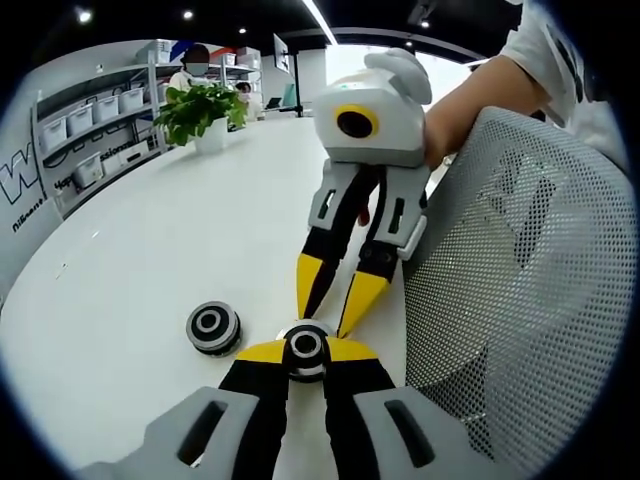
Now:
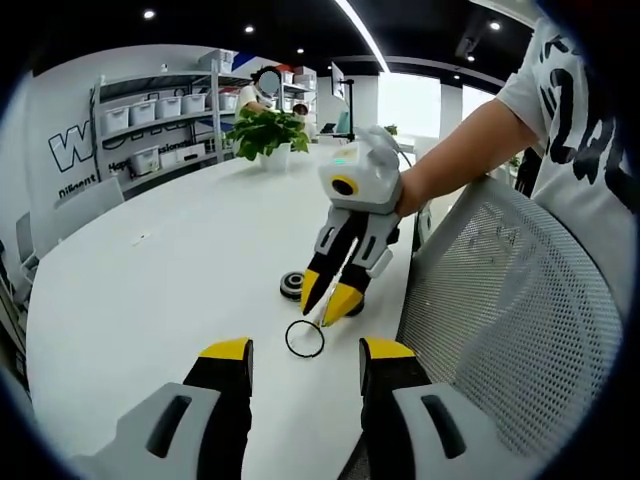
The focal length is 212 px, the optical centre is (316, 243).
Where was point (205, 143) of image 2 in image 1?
[148, 140]
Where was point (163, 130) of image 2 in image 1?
[104, 134]
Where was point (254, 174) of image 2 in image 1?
[190, 159]
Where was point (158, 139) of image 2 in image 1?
[100, 145]
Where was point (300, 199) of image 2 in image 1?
[234, 179]
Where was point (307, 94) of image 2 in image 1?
[251, 74]
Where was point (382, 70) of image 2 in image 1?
[329, 43]
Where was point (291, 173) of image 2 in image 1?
[230, 152]
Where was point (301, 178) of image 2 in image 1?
[242, 155]
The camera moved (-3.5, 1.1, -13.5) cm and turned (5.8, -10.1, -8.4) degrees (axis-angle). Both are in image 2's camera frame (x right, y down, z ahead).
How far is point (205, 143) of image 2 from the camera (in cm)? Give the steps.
Same point in image 1: (148, 140)
Lens distortion: too large to triangulate
Depth ≈ 231.7 cm
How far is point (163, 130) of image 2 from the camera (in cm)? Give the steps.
Same point in image 1: (104, 134)
Lens distortion: too large to triangulate
Depth ≈ 185.1 cm
